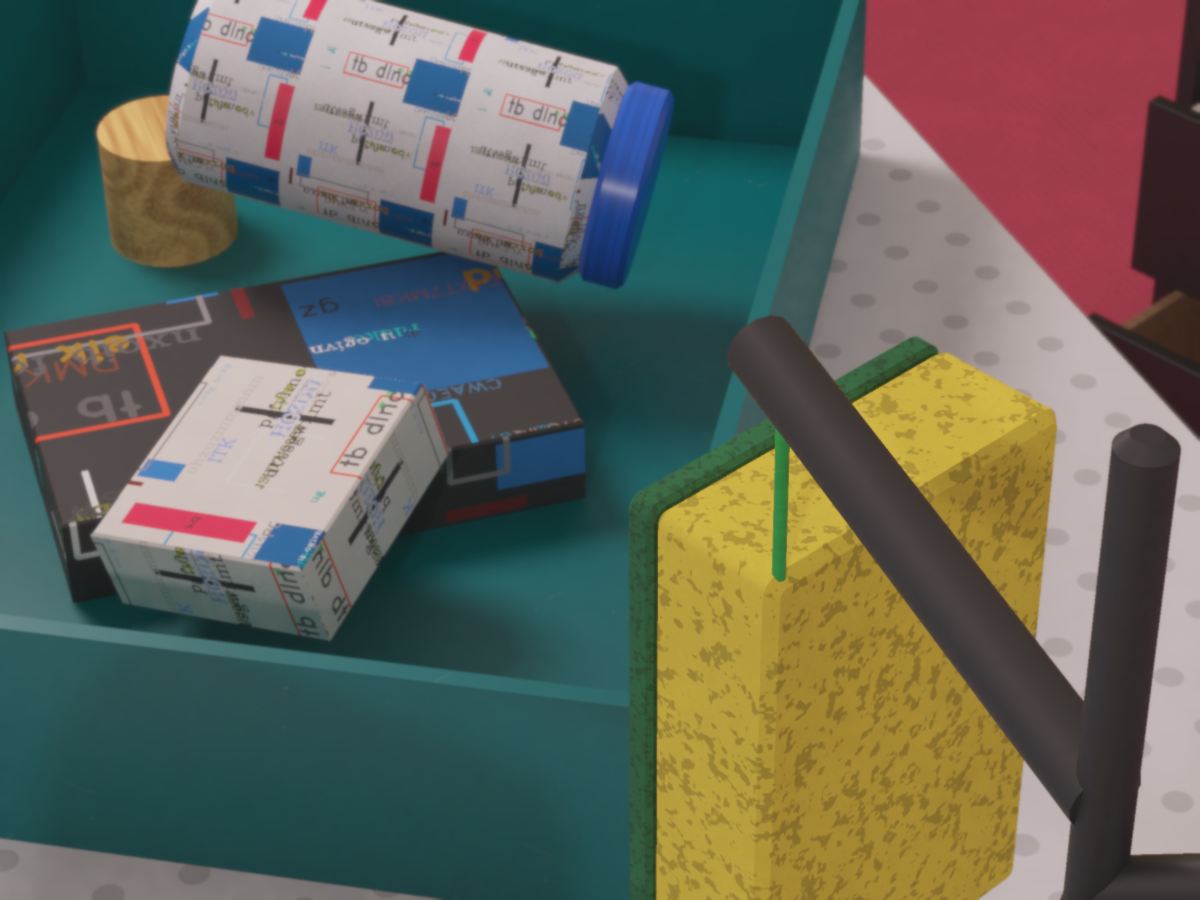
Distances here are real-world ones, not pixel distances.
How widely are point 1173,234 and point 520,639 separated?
1307 mm

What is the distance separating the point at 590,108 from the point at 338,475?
0.166 metres

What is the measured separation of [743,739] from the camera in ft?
1.648

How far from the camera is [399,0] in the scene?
1.088 metres

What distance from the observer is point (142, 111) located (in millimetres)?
1033

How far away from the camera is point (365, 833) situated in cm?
77.8

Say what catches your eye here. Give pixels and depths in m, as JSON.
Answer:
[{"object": "box", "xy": [272, 496], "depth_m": 0.833}, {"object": "jar", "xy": [420, 132], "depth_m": 0.929}]

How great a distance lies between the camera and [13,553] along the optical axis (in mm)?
903

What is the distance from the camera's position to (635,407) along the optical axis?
96.0cm

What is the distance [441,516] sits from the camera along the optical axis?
2.976ft

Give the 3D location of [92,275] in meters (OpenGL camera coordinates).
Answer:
(-0.174, 0.060, -1.027)

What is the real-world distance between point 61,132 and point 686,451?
0.304m

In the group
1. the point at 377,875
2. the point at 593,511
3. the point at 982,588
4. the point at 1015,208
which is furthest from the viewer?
the point at 1015,208

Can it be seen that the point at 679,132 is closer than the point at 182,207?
No

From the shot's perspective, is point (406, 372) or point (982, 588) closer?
point (982, 588)

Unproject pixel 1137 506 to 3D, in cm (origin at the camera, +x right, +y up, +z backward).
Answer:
(6.6, -0.7, -36.8)

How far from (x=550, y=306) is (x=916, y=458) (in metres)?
0.509

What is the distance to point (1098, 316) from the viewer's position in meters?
2.115
